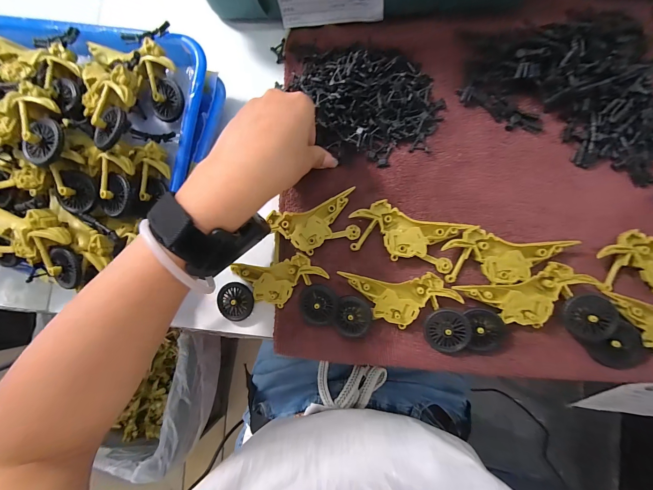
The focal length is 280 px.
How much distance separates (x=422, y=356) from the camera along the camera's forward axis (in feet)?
0.820

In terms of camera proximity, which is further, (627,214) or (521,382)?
(521,382)

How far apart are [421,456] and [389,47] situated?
407 millimetres

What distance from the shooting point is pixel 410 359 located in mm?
252

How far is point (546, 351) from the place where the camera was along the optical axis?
0.238 meters

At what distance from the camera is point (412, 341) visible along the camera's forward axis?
0.254m

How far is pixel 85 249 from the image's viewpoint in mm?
241

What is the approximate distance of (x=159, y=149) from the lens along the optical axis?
0.866 feet

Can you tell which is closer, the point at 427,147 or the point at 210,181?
the point at 210,181

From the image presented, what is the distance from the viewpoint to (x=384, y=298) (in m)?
0.255

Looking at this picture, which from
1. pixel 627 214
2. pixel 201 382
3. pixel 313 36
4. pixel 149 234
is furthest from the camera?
pixel 201 382

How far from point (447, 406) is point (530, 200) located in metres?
0.303

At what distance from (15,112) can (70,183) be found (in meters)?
0.061

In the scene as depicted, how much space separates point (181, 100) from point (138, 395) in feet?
3.065

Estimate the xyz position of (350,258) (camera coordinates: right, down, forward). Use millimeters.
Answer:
(23, 13, 272)

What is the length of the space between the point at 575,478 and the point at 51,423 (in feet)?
3.527

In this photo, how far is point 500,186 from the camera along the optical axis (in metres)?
0.260

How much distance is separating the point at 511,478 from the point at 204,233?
3.401 ft

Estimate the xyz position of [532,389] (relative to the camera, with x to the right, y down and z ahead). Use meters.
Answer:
(0.575, 0.404, 0.779)

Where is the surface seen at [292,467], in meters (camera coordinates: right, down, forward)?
(-0.029, 0.187, 0.234)

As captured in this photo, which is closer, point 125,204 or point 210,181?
point 210,181

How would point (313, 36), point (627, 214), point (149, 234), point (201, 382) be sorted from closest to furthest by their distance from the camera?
1. point (149, 234)
2. point (627, 214)
3. point (313, 36)
4. point (201, 382)

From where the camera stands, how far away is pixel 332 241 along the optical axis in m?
0.274
